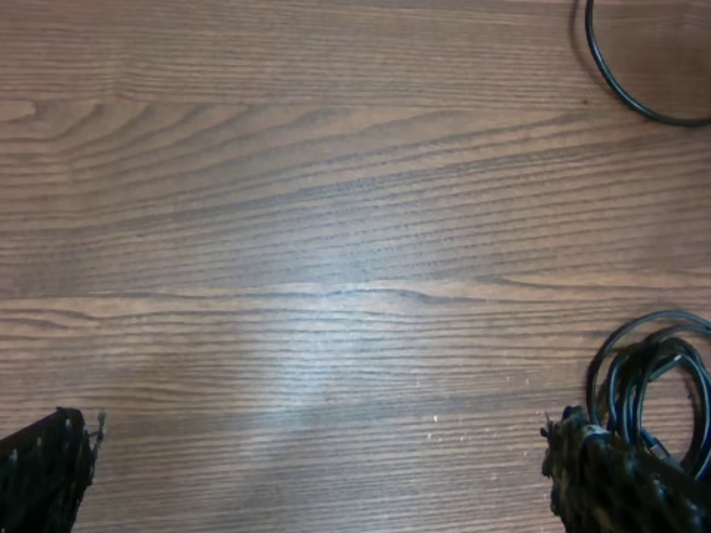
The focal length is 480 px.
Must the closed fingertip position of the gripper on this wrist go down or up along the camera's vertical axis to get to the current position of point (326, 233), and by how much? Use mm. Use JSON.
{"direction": "up", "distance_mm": 55}

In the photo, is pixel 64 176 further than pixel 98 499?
Yes

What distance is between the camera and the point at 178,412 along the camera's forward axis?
0.856 ft

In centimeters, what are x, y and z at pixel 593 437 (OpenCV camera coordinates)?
(4.2, 3.0, 8.7)

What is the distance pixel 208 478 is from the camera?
25.7 centimetres

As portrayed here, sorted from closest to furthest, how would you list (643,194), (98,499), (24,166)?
(98,499) < (24,166) < (643,194)

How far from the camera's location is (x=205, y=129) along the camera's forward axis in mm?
300

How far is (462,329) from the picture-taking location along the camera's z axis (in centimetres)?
30.6

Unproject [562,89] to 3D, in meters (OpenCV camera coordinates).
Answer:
(0.152, -0.131, 0.364)

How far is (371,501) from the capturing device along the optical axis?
10.72 inches

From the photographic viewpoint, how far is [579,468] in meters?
0.090

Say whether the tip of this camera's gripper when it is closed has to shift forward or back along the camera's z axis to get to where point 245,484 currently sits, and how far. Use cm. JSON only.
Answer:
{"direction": "forward", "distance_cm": 16.5}

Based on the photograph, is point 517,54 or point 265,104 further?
point 517,54

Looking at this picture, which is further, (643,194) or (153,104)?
(643,194)

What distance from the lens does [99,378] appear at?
0.840 ft

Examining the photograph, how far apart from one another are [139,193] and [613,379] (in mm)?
312

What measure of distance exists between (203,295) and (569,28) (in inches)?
13.33

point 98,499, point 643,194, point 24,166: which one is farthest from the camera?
point 643,194

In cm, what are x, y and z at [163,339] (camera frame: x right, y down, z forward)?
(-10.9, 4.2, 26.7)

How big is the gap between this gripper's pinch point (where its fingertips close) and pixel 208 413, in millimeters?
191

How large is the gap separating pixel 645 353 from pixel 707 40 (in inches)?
10.79

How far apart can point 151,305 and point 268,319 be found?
2.66 inches

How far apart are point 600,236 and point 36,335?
1.185 ft

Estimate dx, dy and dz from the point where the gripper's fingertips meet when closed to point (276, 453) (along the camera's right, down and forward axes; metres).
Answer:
(-0.038, 0.071, 0.172)

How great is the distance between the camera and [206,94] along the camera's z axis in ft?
1.003

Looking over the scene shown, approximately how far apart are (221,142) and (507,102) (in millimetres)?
204

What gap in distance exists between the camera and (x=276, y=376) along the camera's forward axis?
27.6 centimetres
